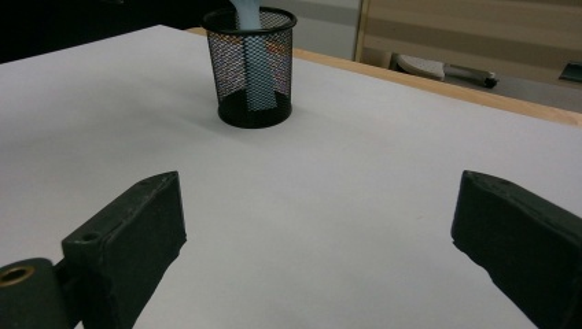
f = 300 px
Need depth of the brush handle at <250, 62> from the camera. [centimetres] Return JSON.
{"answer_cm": 26.8}

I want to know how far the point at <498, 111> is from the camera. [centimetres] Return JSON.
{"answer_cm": 34.1}

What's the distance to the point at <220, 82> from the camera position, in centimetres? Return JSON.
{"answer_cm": 29.4}

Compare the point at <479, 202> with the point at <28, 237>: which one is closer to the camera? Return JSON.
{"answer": "point at <479, 202>"}

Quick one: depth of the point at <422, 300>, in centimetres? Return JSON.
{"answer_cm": 16.8}

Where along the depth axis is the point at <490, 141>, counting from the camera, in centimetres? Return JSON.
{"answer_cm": 29.4}

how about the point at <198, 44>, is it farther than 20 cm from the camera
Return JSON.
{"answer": true}

